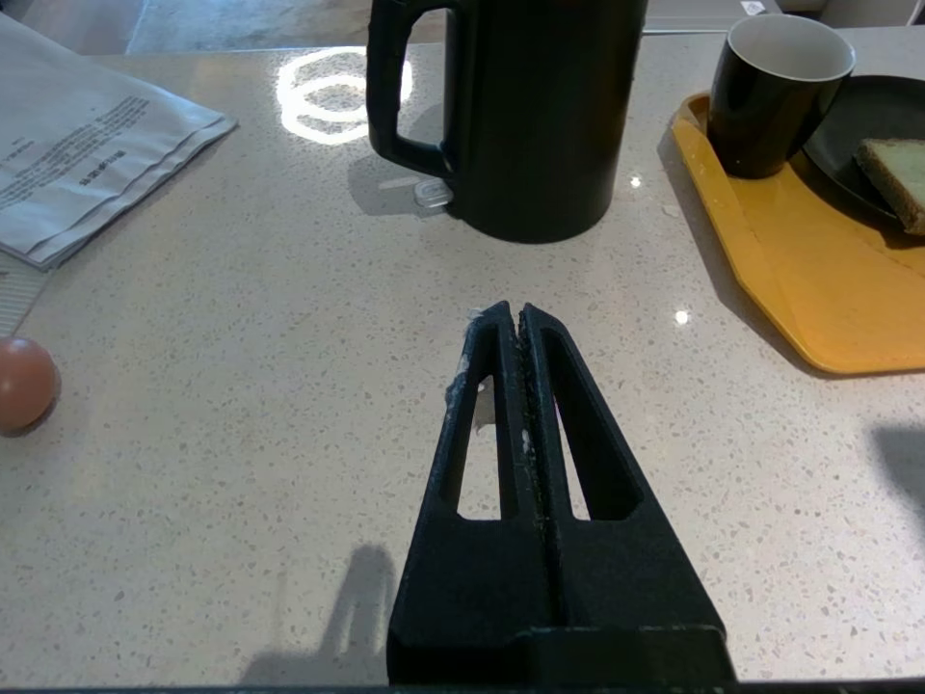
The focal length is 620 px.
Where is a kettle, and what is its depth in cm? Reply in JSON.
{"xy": [535, 106], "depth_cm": 38.0}
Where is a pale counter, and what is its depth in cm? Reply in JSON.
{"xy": [226, 405], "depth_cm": 38.9}
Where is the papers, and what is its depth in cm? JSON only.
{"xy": [23, 144], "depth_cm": 52.7}
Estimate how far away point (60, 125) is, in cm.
54.0
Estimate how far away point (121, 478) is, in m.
0.362
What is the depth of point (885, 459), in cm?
36.5
